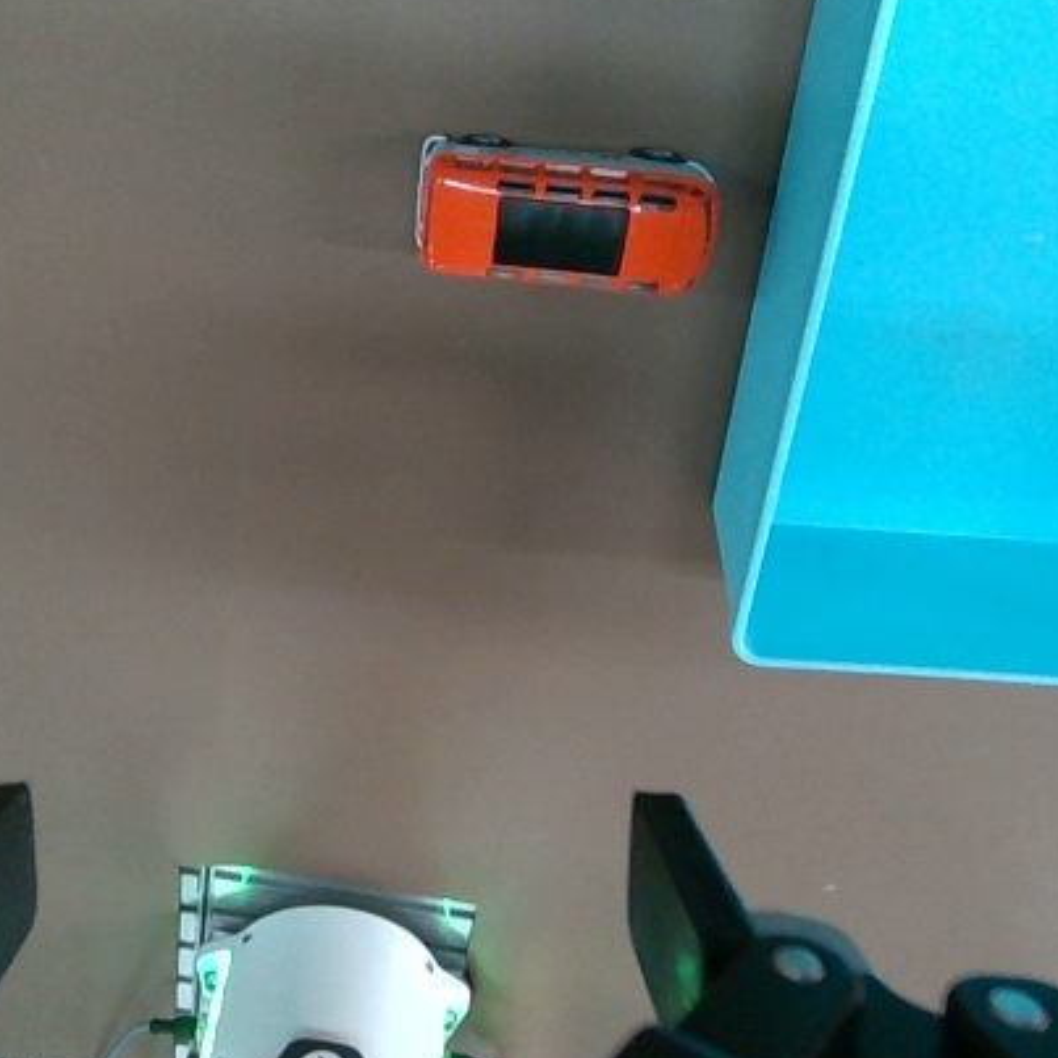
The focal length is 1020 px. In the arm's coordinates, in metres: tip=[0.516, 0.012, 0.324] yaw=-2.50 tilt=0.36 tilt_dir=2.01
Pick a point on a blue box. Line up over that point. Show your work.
Blue box: at (983, 481)
Going straight down, the gripper lands at: (430, 255)
Gap right in the image ≈ 0.267 m
Gap up in the image ≈ -0.107 m
Image right, in the arm's axes = (cos(yaw), sin(yaw)) = (cos(-2.50), sin(-2.50)) = (-0.801, -0.598)
Image up, in the arm's axes = (-sin(yaw), cos(yaw)) = (0.598, -0.801)
Move = gap right × image right + gap up × image up = 0.267 × (-0.801, -0.598) + (-0.107) × (0.598, -0.801) = (-0.278, -0.074) m
Goal = tip + move = (0.516, 0.012) + (-0.278, -0.074) = (0.238, -0.062) m
Distance to move = √((-0.278)² + (-0.074)²) = 0.288 m
Lined up to begin with (within 0.02 m)? 0.288 ≥ 0.02, so no
